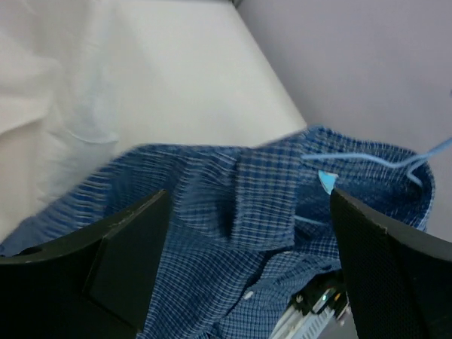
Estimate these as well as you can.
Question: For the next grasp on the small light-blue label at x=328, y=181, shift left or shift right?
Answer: right

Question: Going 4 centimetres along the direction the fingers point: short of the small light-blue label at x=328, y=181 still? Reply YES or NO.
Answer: YES

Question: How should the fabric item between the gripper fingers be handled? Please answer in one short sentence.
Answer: It should be grasped gently by a fold and lifted slowly, so that it does not snag or tear.

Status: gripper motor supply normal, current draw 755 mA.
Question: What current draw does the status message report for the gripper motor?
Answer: 755 mA

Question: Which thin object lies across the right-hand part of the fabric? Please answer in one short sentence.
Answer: A thin light-blue cord or strip lies across the right-hand part of the fabric.

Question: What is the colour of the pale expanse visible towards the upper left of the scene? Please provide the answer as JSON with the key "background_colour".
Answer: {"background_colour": "white"}

